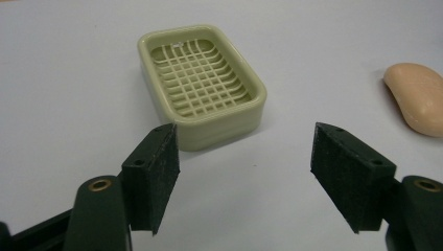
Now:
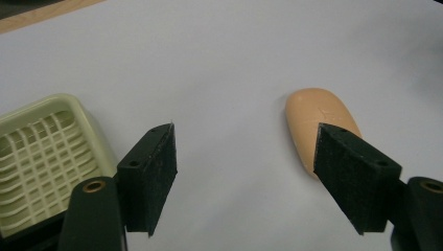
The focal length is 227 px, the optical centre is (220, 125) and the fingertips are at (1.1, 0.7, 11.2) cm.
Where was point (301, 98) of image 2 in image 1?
[402, 69]
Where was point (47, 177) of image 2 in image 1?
[198, 83]
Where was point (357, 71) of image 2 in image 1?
out of view
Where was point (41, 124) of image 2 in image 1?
[185, 45]
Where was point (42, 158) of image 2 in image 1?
[190, 68]
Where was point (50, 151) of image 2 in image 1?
[196, 65]
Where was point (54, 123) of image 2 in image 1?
[195, 47]
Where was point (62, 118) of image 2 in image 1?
[200, 44]
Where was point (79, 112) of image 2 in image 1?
[227, 43]
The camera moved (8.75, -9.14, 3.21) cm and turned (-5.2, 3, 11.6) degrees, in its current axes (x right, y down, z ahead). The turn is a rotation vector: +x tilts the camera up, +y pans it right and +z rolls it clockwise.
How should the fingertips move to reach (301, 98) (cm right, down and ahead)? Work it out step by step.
Match in image 1: (402, 69)
Lens distortion: small
Corrected for the turn = (402, 69) rotated by (5.2, -3, -11.6) degrees = (372, 15)
Parallax in y = 15 − 98 = -83 px
Pixels from centre = 15 − 125 = -110 px
Depth = (focal length × move down − pixels from centre × move ahead) ÷ parallax = (227 × (-9.14) − (-110) × 3.21) ÷ (-83) = (-2074.78 − (-353.1)) ÷ (-83) = -1721.68 ÷ (-83) = 20.7 cm
Right of the camera = (x − centre x) × depth ÷ focal length = (301 − 220) × 20.7 ÷ 227 = 7.4 cm
Down from the camera = (y − centre y) × depth ÷ focal length = (98 − 125) × 20.7 ÷ 227 = -2.5 cm
Offset = (right, down, depth) − fingertips = (7.4, -2.5, 20.7) − (1.1, 0.7, 11.2) = (6.3, -3.2, 9.5) cm
If I closed now, would that point be between the fingertips? no
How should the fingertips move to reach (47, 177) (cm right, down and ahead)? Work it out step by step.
Match in image 1: (198, 83)
Lens distortion: small
Corrected for the turn = (198, 83) rotated by (5.2, -3, -11.6) degrees = (175, 68)
Parallax in x = 175 − 47 = 128 px
Pixels from centre = 175 − 220 = -45 px
Depth = (focal length × move right − pixels from centre × move ahead) ÷ parallax = (227 × 8.75 − (-45) × 3.21) ÷ 128 = (1986.25 − (-144.45)) ÷ 128 = 2130.7 ÷ 128 = 16.6 cm
Right of the camera ≈ -12.8 cm
Down from the camera ≈ 3.9 cm
Offset = (right, down, depth) − fingertips = (-12.8, 3.9, 16.6) − (1.1, 0.7, 11.2) = (-13.9, 3.2, 5.4) cm
If I closed now, would that point be between the fingertips? no
